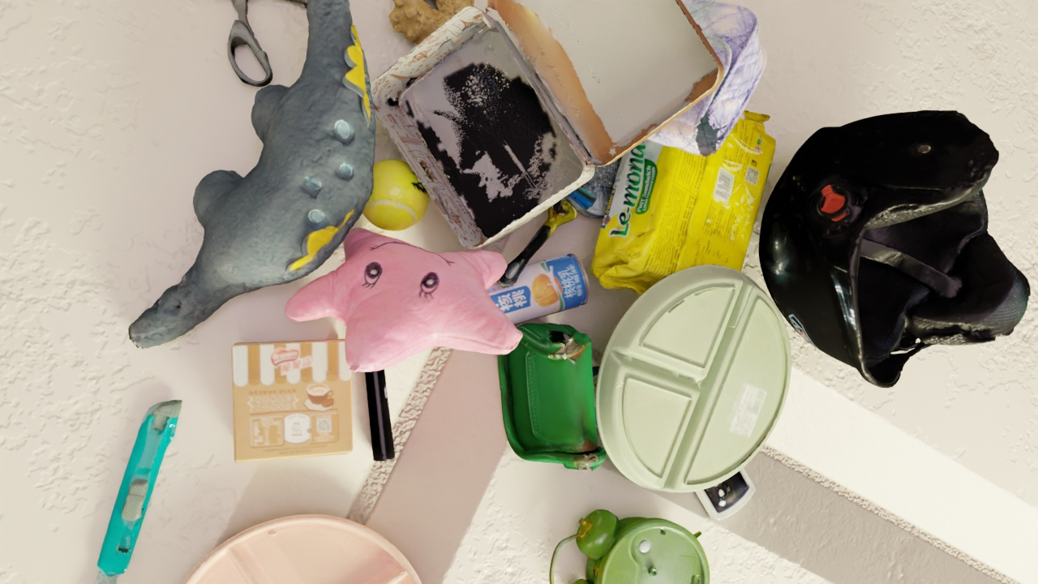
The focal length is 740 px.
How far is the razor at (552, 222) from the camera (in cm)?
70.8
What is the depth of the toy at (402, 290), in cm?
61.6
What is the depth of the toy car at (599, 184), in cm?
75.6
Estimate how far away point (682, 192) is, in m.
0.714
